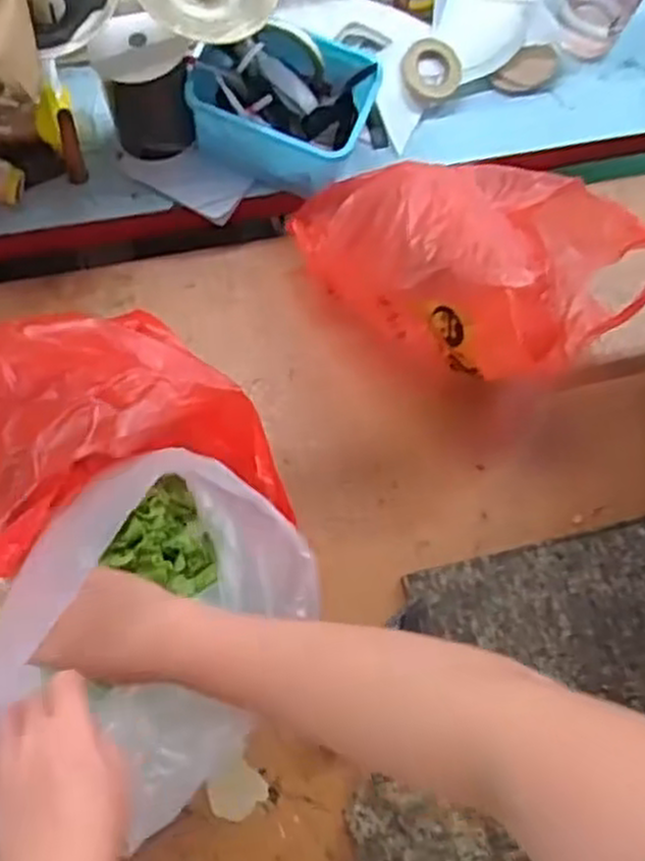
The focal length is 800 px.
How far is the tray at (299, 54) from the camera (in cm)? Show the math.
Edge pixels: (186, 80), (366, 134)
Real size: about 18.4 cm
Size in the image = sqrt((366 - 186)^2 + (134 - 80)^2) = 188 px
Distance = focal length * real size / size in the image = 800 * 18.4 / 188 = 78.3 cm
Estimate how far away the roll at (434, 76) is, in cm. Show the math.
Edge pixels: (431, 36), (431, 106)
Real size: about 7.5 cm
Size in the image = 106 - 36 = 70 px
Distance = focal length * real size / size in the image = 800 * 7.5 / 70 = 85.7 cm
